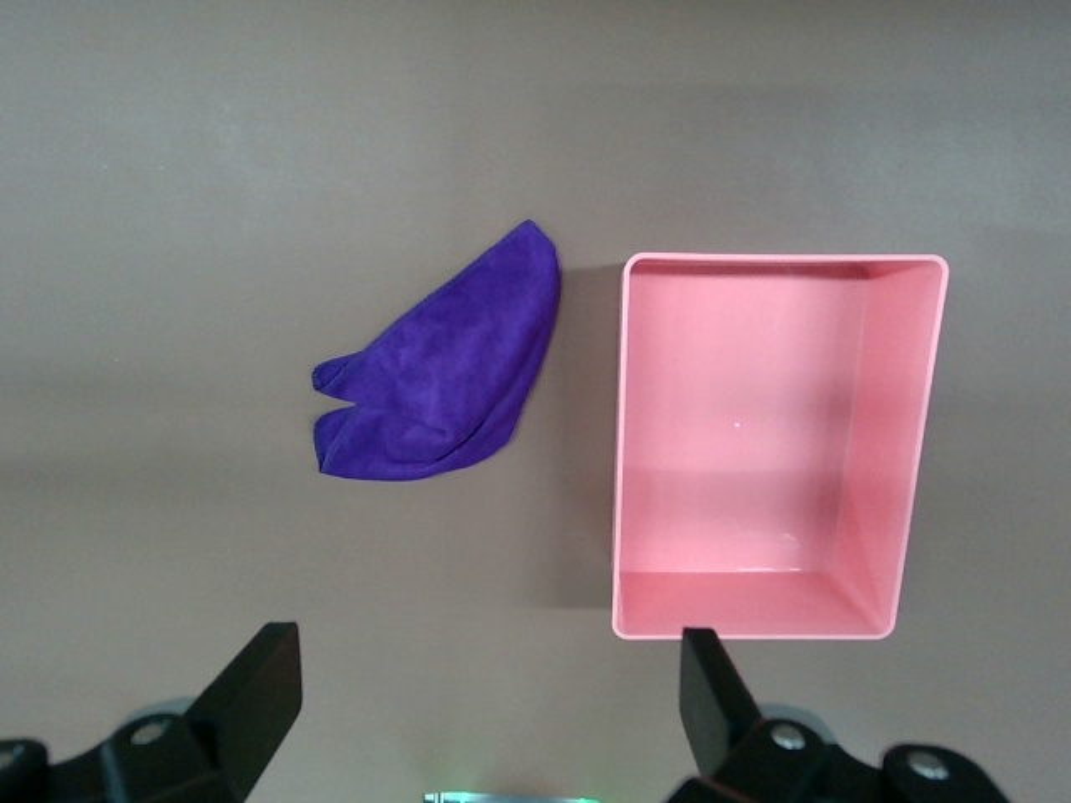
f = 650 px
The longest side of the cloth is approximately 27.5 centimeters.
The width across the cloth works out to 15.2 centimeters.
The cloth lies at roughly 58.7 centimeters from the camera.
